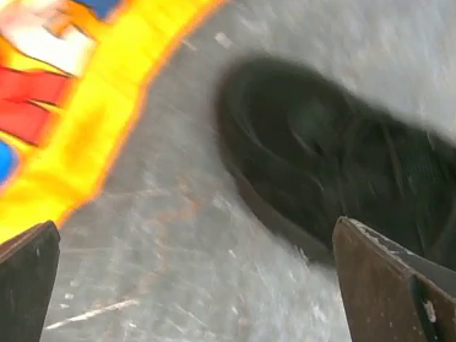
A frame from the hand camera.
the shoe at [314, 155] approach depth from the fingertips (cm):
10.8
hand lateral shift for the shoe at [314, 155] (cm; positive means right):
6.9
